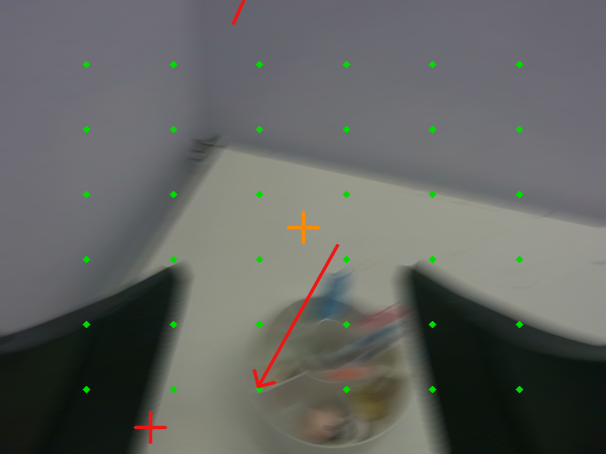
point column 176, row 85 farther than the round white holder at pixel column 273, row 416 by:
302 mm
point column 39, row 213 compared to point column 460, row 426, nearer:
Point column 460, row 426
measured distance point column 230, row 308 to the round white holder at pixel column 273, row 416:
193 mm
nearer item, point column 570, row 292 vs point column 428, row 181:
Point column 570, row 292
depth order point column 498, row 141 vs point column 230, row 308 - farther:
Point column 498, row 141
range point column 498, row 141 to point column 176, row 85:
579 mm
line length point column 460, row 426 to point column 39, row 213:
423 mm
